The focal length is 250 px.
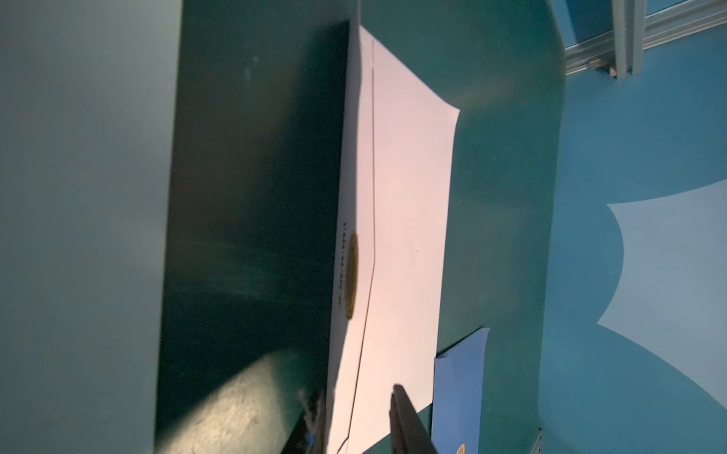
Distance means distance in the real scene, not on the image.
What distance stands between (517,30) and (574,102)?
29.3 centimetres

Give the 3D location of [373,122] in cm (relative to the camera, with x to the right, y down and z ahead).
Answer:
(0.8, -6.3, 13.7)

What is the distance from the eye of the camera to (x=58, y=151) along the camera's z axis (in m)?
0.064

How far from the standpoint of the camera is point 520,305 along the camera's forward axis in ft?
1.229

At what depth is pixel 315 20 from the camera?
11.0 centimetres

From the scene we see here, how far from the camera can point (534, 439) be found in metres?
0.530

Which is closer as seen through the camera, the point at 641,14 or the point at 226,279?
the point at 226,279

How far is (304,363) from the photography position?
122 millimetres

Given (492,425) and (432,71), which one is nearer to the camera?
(432,71)

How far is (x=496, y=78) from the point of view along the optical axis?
247mm

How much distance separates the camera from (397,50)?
0.146 m

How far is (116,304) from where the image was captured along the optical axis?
7.4 cm

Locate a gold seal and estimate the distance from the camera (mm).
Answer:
(351, 271), 130 mm

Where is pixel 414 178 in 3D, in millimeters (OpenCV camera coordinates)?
(37, -42, 167)

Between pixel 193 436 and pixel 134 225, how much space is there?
7.2 centimetres

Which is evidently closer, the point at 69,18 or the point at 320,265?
the point at 69,18

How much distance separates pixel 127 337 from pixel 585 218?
2.056 feet

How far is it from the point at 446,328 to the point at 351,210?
14.6cm
